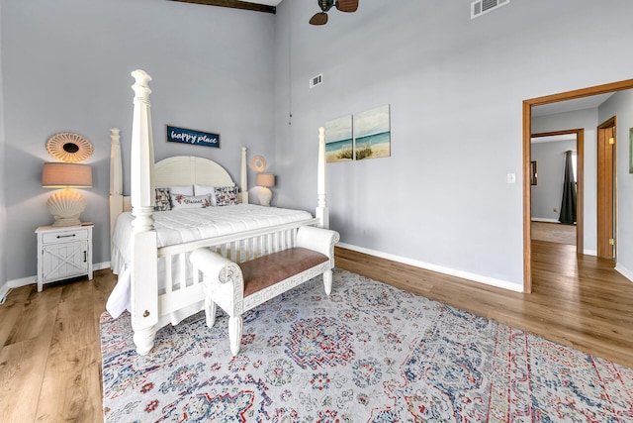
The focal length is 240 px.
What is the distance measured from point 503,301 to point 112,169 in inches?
184

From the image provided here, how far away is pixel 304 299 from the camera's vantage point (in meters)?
2.25

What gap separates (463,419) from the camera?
43.1 inches

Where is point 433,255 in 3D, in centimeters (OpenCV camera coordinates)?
(148, 55, 300)

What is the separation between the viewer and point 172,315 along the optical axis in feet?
5.57

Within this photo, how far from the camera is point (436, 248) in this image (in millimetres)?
2969

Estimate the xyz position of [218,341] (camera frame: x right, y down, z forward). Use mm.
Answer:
(-690, 908, 1664)

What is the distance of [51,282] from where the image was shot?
260 cm

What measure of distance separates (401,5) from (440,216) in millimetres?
2799

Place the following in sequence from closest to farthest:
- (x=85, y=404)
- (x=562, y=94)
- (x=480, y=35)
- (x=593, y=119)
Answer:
(x=85, y=404), (x=562, y=94), (x=480, y=35), (x=593, y=119)

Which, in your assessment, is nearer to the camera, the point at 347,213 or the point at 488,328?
the point at 488,328

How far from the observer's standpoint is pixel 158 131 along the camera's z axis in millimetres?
3615

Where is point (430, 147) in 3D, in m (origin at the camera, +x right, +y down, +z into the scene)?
(1.41, -0.80, 2.94)

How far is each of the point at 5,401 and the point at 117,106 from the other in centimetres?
327

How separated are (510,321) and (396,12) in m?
3.77

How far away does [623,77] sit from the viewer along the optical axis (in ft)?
6.20

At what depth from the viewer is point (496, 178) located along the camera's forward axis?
249cm

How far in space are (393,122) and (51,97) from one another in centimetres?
414

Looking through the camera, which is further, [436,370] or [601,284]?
[601,284]

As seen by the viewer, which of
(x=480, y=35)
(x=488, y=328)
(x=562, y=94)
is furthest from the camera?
(x=480, y=35)

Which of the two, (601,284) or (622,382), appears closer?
(622,382)

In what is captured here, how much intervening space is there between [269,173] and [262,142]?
66 centimetres

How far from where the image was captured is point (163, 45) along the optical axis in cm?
358
